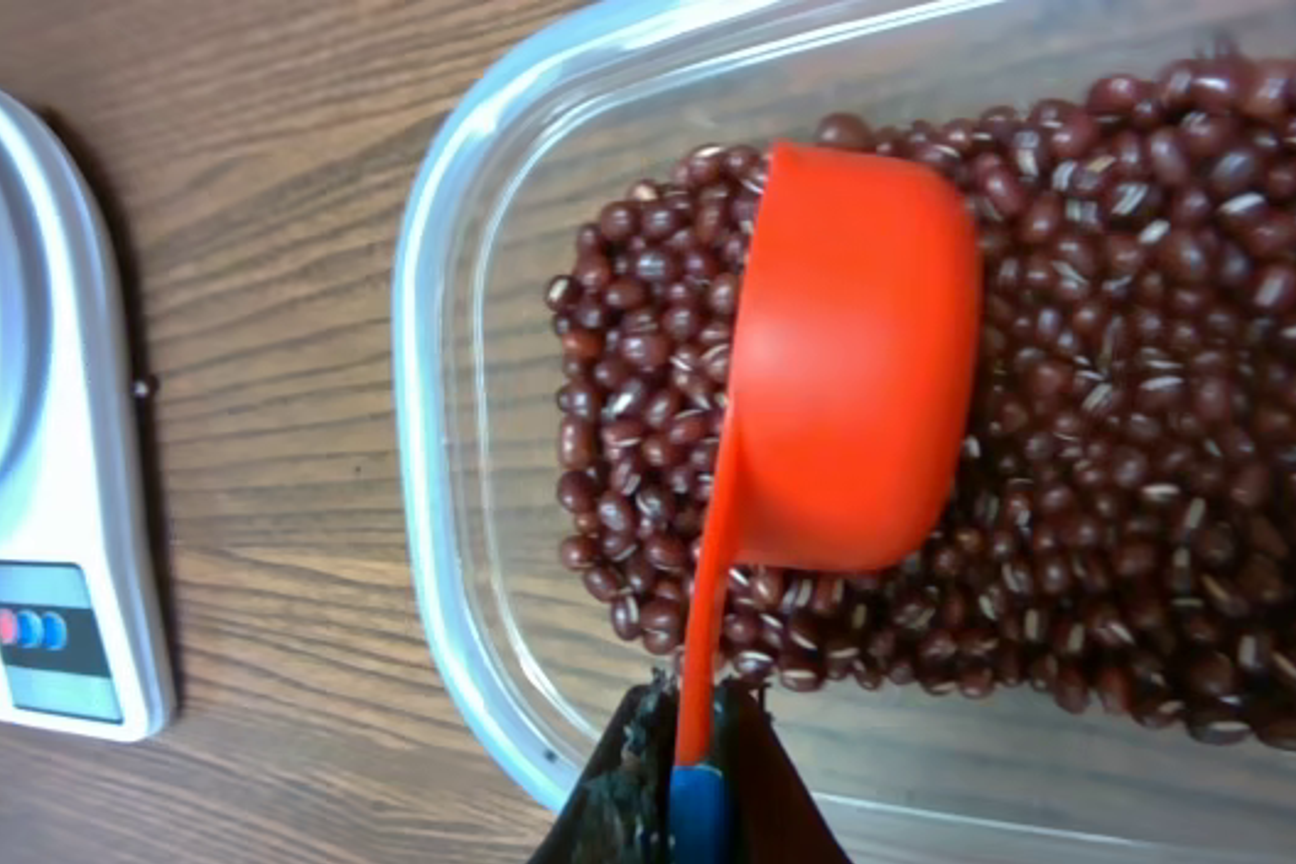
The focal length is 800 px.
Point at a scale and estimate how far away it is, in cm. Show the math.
Position in the image: (50, 651)
Edges: (53, 727), (54, 138)
Size in the image = √((54 − 53)² + (727 − 138)²) = 589 px
Real size ≈ 19.6 cm
Depth = focal length × real size ÷ size in the image = 800 × 19.6 ÷ 589 = 26.6 cm
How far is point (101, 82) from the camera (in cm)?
25.9
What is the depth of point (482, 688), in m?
0.119
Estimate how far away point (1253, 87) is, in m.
0.100
